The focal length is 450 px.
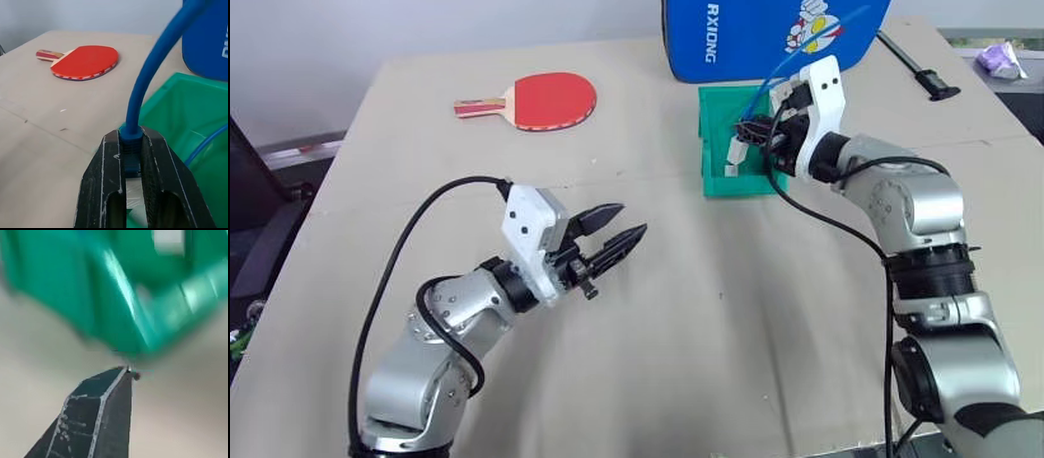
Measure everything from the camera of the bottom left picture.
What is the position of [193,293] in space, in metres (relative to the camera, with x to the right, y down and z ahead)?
(0.049, -0.032, 0.273)

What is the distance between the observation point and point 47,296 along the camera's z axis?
0.318 m

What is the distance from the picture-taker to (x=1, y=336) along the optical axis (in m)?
0.308

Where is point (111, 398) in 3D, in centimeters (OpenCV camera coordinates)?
(0.0, 1.0, 8.2)

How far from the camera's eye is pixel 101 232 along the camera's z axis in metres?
0.362

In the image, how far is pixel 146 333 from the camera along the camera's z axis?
251 mm

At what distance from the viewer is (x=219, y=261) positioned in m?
0.297

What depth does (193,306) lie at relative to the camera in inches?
10.73

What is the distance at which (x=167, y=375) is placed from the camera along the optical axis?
0.880ft

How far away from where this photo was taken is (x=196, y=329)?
30.7cm

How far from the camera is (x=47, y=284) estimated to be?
1.011 feet

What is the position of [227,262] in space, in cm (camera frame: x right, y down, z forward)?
(7.6, -5.5, 29.5)
